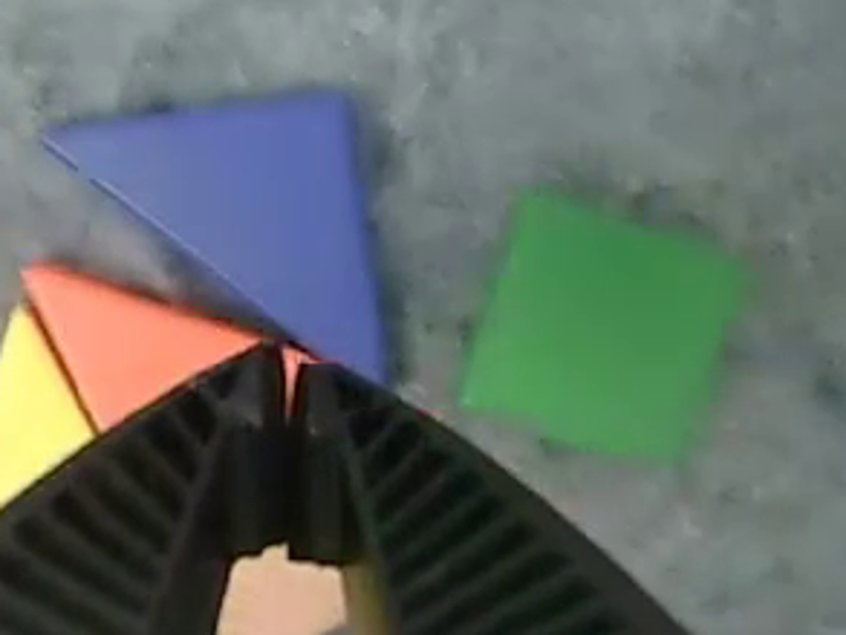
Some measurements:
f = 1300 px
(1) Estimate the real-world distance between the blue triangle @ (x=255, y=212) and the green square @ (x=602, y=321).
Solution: Roughly 5.4cm
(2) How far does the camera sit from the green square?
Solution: Roughly 19.5cm
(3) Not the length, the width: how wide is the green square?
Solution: Roughly 3.7cm
